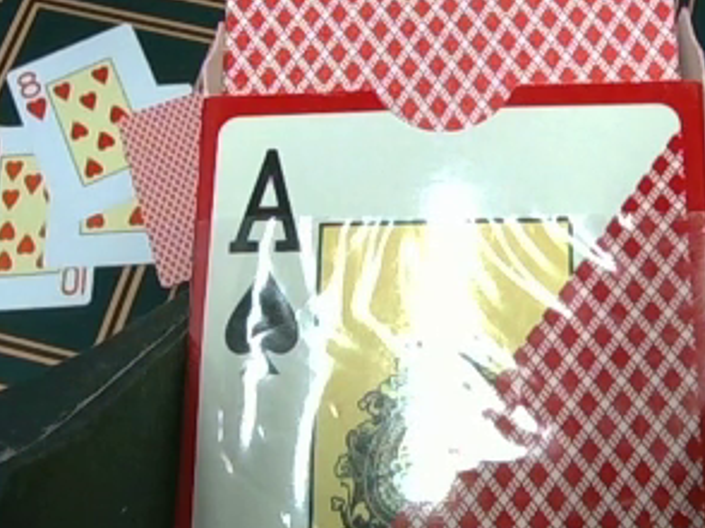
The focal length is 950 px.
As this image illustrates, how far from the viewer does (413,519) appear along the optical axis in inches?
1.59

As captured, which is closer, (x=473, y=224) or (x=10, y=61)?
(x=473, y=224)

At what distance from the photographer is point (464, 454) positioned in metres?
0.08

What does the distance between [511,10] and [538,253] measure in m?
0.04

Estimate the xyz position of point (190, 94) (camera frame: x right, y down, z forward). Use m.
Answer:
(-0.075, -0.080, 0.456)

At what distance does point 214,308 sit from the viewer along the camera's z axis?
119mm

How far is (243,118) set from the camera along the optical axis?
0.13m

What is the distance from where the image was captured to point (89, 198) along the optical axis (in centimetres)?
44.7

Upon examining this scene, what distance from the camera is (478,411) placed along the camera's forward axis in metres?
0.09

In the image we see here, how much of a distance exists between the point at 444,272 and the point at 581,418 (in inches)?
0.94

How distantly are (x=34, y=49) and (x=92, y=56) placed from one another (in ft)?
0.09

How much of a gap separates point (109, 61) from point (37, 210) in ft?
0.26

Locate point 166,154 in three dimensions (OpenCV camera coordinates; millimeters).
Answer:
(-84, -51, 448)

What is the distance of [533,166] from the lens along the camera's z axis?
11.7 centimetres

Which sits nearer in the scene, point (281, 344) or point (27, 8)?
point (281, 344)

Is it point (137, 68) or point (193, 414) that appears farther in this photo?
point (137, 68)

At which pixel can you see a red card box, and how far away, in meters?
[452, 428], 0.090 meters

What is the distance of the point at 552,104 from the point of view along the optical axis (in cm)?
12.0
